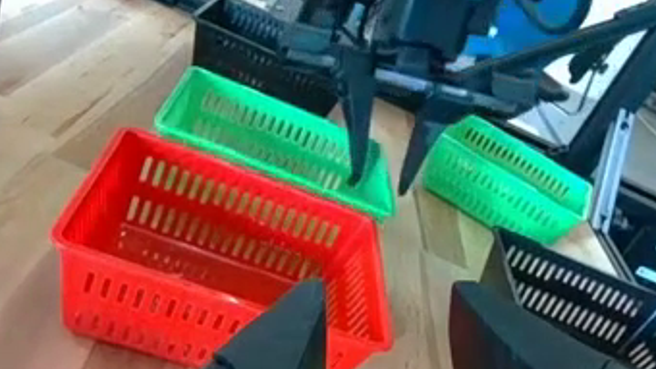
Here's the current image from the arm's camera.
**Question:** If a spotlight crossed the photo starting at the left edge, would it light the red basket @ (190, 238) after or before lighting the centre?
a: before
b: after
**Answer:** a

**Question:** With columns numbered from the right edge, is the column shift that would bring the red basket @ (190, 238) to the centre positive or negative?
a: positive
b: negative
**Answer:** b

